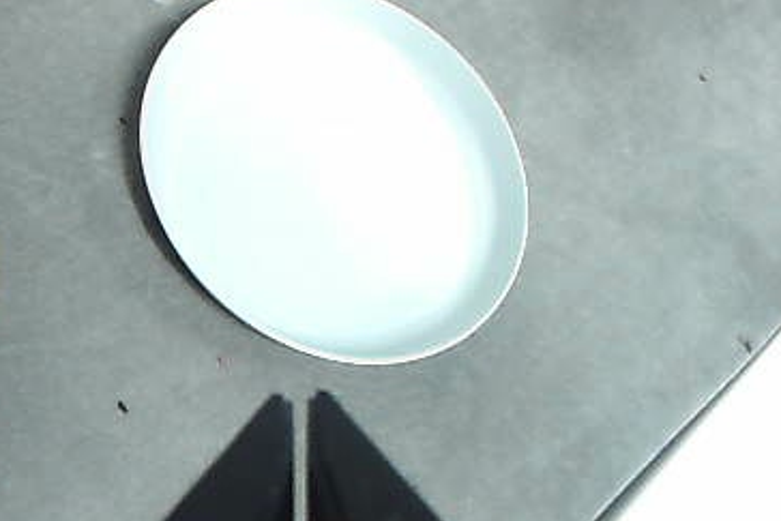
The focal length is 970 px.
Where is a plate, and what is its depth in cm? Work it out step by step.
Pixel: (335, 170)
Endpoints: (185, 23), (482, 320)
Size in the image = √((482 - 185)² + (320 - 23)²) = 420 px
True size ≈ 18.8 cm
Distance from the camera = focal length × true size / size in the image = 970 × 18.8 / 420 = 43.4 cm
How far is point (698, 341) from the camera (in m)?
0.490
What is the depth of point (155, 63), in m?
0.439
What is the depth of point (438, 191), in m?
0.465
